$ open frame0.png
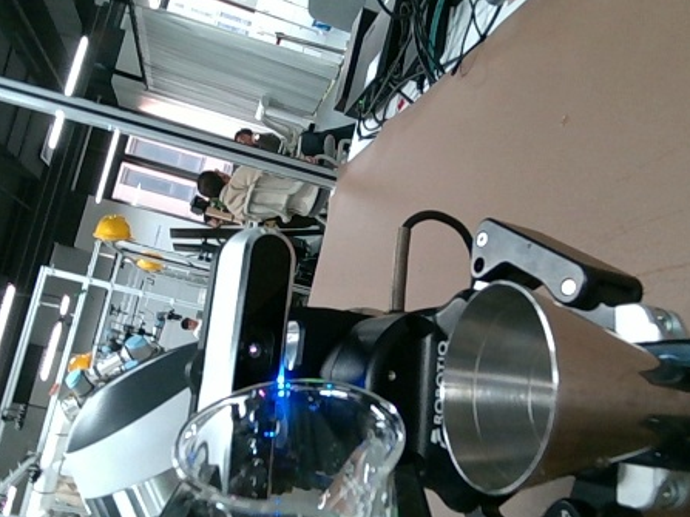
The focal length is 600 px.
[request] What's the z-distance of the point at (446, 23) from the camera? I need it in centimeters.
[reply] ~90.7 centimetres.
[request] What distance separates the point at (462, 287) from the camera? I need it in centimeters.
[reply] ~60.5 centimetres.
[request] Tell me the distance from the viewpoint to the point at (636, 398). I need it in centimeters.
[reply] ~15.0 centimetres.
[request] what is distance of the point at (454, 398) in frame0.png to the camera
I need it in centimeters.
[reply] ~20.4 centimetres.
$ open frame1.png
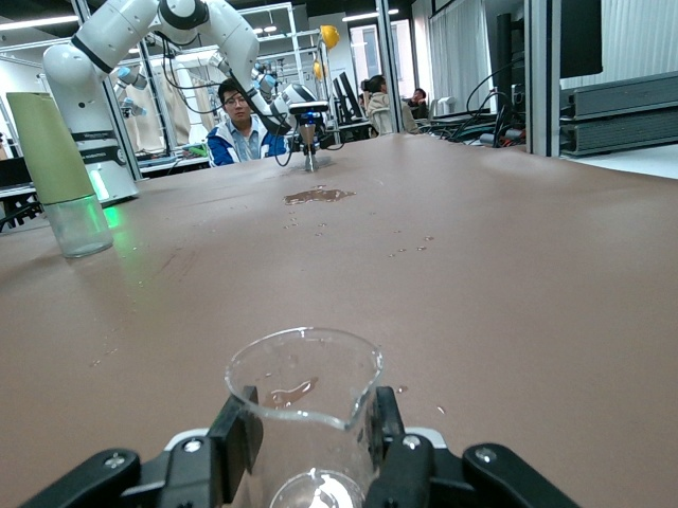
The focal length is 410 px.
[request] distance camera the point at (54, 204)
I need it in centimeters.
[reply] ~58.7 centimetres.
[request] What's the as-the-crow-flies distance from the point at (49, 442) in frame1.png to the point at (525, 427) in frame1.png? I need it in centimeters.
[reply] ~24.7 centimetres.
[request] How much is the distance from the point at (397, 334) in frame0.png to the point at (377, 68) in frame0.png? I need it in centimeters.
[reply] ~90.7 centimetres.
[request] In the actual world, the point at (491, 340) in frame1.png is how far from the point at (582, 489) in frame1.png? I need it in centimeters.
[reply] ~10.3 centimetres.
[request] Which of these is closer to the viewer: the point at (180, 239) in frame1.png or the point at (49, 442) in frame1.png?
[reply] The point at (49, 442) in frame1.png.
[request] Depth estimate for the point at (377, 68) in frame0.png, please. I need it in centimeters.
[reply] ~107.8 centimetres.
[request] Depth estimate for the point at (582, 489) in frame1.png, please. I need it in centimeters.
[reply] ~14.9 centimetres.
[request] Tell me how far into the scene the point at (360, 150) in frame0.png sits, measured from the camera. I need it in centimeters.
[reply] ~124.5 centimetres.
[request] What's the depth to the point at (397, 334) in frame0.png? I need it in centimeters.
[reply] ~25.1 centimetres.
